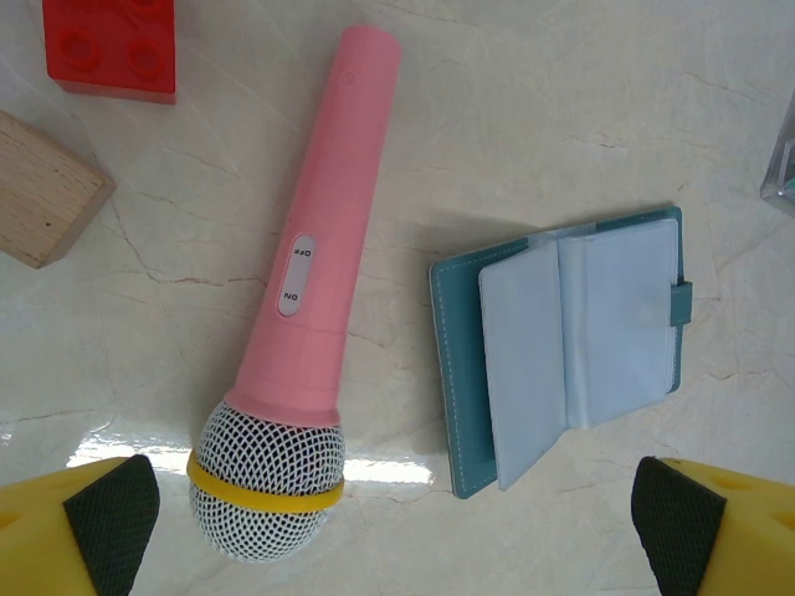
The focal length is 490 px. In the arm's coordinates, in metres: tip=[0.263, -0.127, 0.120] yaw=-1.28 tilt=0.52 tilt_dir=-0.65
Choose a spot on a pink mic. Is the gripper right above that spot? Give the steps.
Pink mic: at (317, 287)
Where the gripper would land: (303, 380)
Gap right in the picture ~ 0.008 m
Gap up in the picture ~ 0.029 m
Picture right, in the arm's axes = (cos(yaw), sin(yaw)) = (cos(-1.28), sin(-1.28)) = (0.287, -0.958)
Picture up, in the arm's axes = (-sin(yaw), cos(yaw)) = (0.958, 0.287)
Move = gap right * picture right + gap up * picture up = 0.008 * (0.287, -0.958) + 0.029 * (0.958, 0.287) = (0.030, 0.001) m
Target = tip + move = (0.263, -0.127) + (0.030, 0.001) = (0.293, -0.126) m
Distance to move = sqrt(0.030**2 + 0.001**2) = 0.030 m
Lined up (within 0.02 m)? 0.030 >= 0.02, so no
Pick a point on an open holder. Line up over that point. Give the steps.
Open holder: at (572, 335)
Where the gripper would land: (303, 380)
Gap right in the picture ~ 0.134 m
Gap up in the picture ~ -0.003 m
Picture right, in the arm's axes = (cos(yaw), sin(yaw)) = (cos(-1.28), sin(-1.28)) = (0.287, -0.958)
Picture up, in the arm's axes = (-sin(yaw), cos(yaw)) = (0.958, 0.287)
Move = gap right * picture right + gap up * picture up = 0.134 * (0.287, -0.958) + (-0.003) * (0.958, 0.287) = (0.036, -0.129) m
Target = tip + move = (0.263, -0.127) + (0.036, -0.129) = (0.299, -0.256) m
Distance to move = sqrt(0.036**2 + (-0.129)**2) = 0.134 m
Lined up already (within 0.02 m)? 0.134 >= 0.02, so no
